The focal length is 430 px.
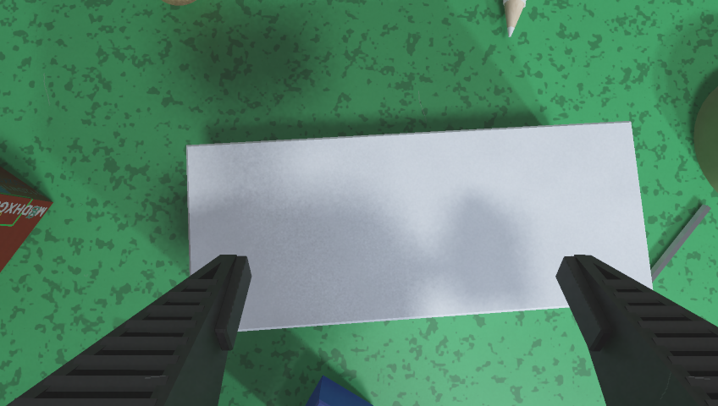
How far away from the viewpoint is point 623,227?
0.151 metres

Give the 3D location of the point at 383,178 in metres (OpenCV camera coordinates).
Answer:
(0.009, -0.009, 0.150)

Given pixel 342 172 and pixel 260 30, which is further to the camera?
pixel 260 30

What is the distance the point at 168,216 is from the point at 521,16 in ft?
0.634

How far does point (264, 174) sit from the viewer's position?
0.488 ft

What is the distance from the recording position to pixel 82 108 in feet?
0.654

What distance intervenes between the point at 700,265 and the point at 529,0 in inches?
5.92

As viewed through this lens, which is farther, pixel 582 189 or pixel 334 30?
pixel 334 30

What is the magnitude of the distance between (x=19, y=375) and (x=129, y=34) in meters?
0.160

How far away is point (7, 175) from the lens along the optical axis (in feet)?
0.619

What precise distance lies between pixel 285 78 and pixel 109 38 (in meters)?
0.085

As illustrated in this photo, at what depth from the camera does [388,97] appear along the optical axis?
205 millimetres

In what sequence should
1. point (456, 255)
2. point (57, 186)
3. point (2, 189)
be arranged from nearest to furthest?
point (456, 255)
point (2, 189)
point (57, 186)

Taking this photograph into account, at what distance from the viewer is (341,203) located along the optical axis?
0.149 m

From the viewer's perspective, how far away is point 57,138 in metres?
0.198

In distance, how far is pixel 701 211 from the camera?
0.202 m

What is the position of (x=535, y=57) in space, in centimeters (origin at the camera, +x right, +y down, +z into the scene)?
(8.6, -7.1, 21.0)
